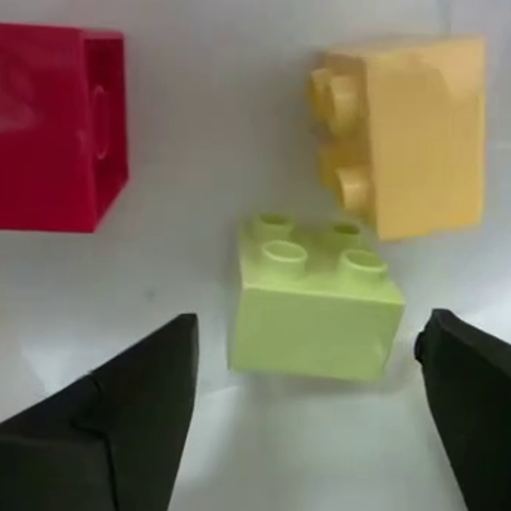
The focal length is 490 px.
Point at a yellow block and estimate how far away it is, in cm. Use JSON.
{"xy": [398, 90], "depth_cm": 7.5}
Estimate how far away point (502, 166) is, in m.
0.12
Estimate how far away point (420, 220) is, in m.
0.08
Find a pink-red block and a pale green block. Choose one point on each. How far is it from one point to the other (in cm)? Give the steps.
Pink-red block: at (29, 78), depth ≈ 7.6 cm
Pale green block: at (321, 304), depth ≈ 9.5 cm
Gap in the image plane ≈ 6.1 cm
Depth gap = 9.5 − 7.6 = 1.9 cm
Straight-line distance = √(gap in the image plane² + depth gap²) = √(6.1² + 1.9²) = 6.4 cm
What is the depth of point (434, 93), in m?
0.07
